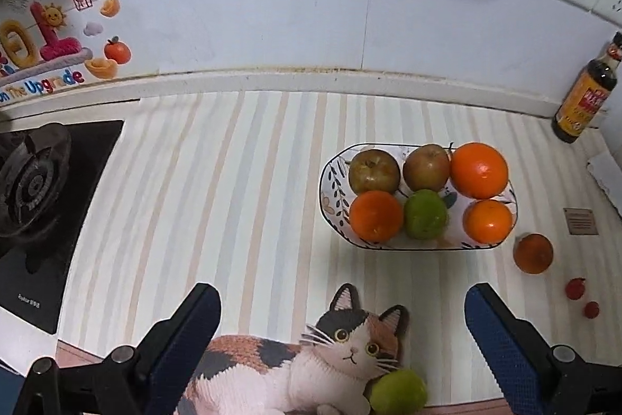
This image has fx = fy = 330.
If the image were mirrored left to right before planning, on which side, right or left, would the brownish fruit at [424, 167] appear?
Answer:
left
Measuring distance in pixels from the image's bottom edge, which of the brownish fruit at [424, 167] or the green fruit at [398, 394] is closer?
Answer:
the green fruit
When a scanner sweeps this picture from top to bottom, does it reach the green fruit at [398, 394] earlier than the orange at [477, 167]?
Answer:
no
